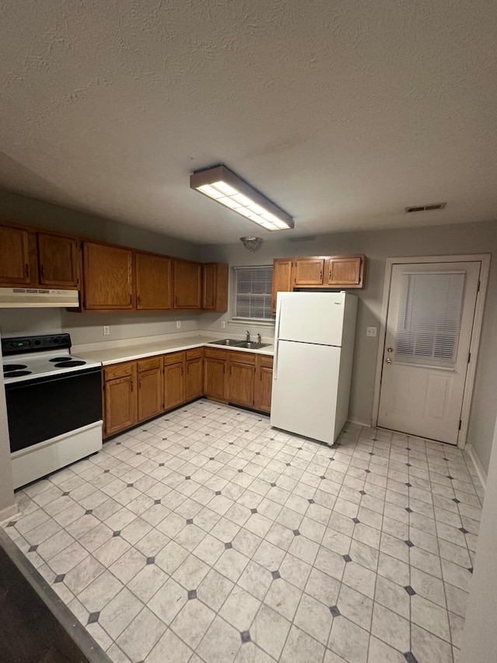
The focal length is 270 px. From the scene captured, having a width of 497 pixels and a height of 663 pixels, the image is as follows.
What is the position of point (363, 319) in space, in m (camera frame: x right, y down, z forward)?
(1.46, -0.16, 3.44)

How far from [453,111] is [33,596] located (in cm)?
279

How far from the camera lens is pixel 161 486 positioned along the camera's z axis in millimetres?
2295

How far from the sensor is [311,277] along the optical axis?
3.50m

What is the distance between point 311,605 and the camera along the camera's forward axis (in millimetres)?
1453

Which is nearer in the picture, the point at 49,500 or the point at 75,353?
the point at 49,500

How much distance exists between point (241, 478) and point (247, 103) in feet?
8.66

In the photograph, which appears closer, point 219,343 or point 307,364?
point 307,364

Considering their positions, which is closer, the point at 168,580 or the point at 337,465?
the point at 168,580

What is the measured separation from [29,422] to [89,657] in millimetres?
1638

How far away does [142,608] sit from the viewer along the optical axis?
4.61 feet

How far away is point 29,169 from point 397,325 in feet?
12.4

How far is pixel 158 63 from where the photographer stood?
1007 millimetres

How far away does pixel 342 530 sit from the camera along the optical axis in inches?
75.9

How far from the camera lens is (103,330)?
3.38 meters

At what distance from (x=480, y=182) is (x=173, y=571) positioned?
3.21m

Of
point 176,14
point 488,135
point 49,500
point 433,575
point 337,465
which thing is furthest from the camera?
point 337,465

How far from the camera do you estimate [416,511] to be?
83.7 inches

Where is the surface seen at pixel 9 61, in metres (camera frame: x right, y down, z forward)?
(-0.90, -1.02, 1.02)

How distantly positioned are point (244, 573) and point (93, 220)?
357 centimetres

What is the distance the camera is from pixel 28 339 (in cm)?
262

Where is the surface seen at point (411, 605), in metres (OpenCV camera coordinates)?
(0.89, 1.49, 1.48)

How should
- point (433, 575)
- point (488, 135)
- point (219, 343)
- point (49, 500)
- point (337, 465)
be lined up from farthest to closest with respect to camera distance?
point (219, 343) > point (337, 465) > point (49, 500) > point (433, 575) > point (488, 135)
